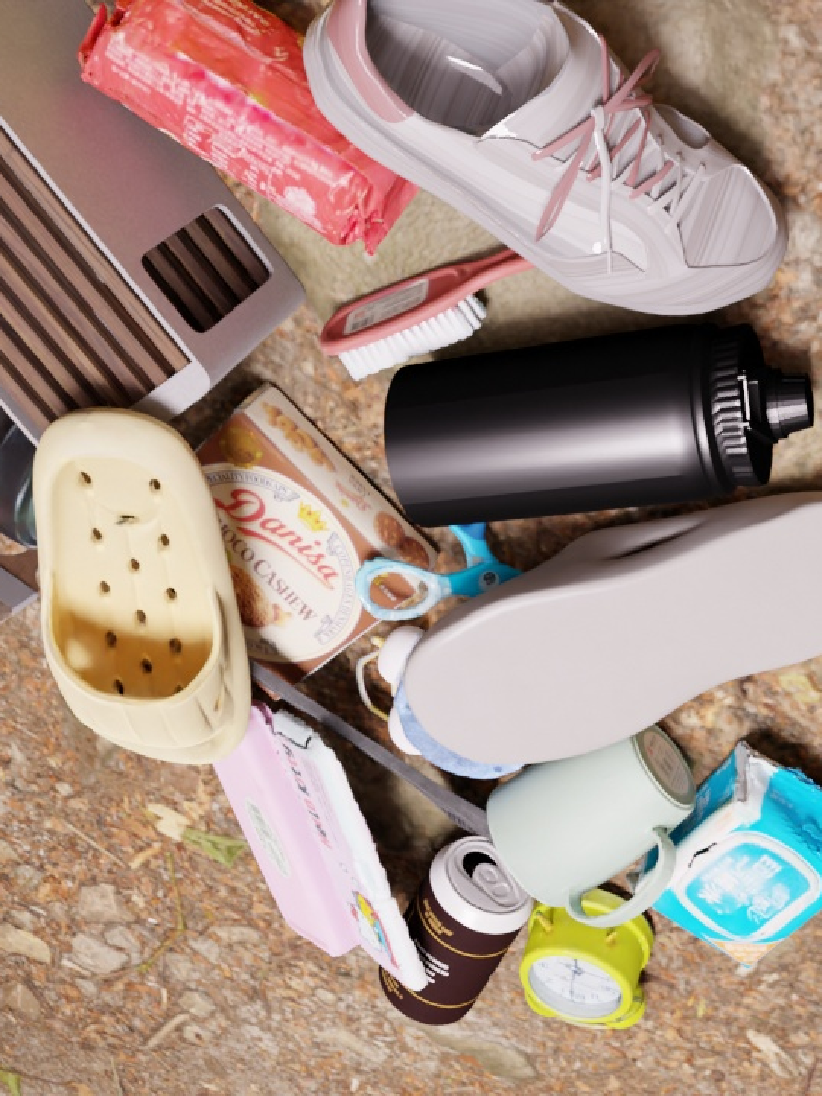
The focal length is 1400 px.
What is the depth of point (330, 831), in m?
0.876
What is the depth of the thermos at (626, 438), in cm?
69.0
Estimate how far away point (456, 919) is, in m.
0.890
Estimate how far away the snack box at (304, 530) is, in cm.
82.2
